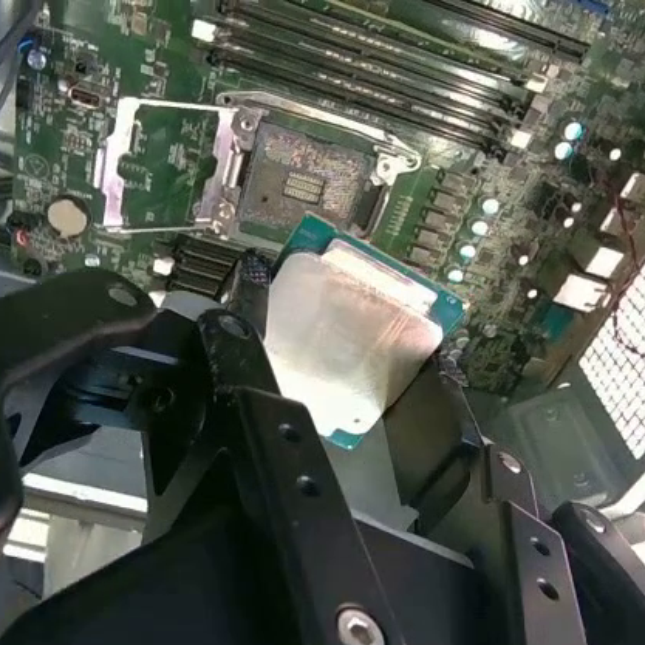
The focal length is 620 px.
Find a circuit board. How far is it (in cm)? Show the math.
Pixel: (458, 132)
Edge pixels: (14, 197), (608, 197)
Size in pixels = 608 - 14 = 594 px
Real size ≈ 30.3 cm
Depth = focal length × real size / size in pixels = 620 × 30.3 / 594 = 31.6 cm
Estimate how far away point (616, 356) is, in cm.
29.6
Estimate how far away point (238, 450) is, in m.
0.08
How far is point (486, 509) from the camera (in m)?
0.10
